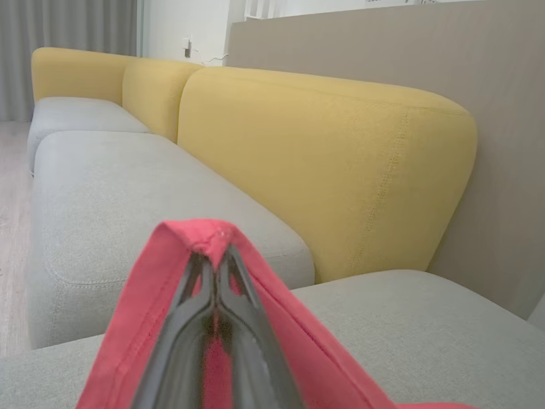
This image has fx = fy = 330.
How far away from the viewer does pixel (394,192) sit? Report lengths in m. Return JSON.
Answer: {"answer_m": 0.713}
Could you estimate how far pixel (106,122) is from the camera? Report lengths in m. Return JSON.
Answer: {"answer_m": 1.574}
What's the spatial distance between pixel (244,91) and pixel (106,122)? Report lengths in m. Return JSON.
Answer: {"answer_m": 0.883}
